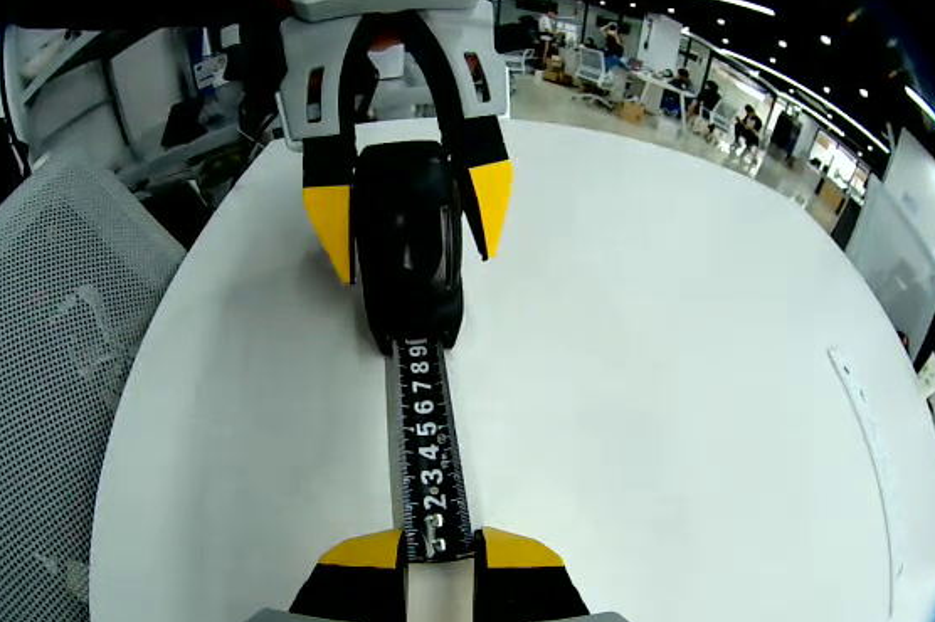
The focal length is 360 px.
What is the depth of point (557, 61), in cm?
318.2
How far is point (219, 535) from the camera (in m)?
0.120
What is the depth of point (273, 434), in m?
0.151
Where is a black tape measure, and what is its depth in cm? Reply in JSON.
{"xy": [439, 533], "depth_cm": 11.5}
